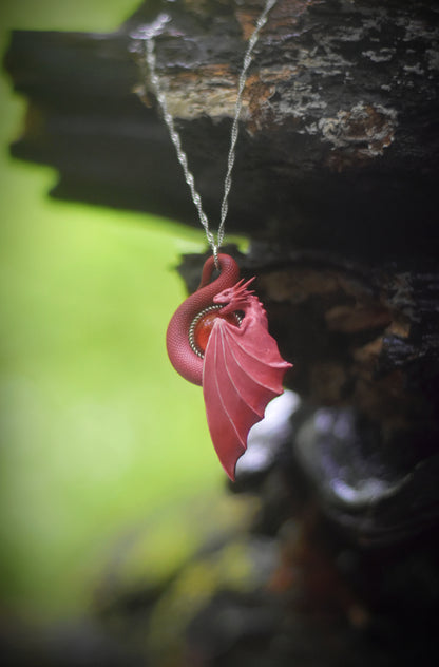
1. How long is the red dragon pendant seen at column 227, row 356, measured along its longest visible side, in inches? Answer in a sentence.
Along its longest axis, the red dragon pendant seen at column 227, row 356 measures 2.4 inches.
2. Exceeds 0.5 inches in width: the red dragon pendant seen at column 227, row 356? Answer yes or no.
Yes.
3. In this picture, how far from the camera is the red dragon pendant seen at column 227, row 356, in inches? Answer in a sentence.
The distance from the camera to the red dragon pendant seen at column 227, row 356 is 5.0 inches.
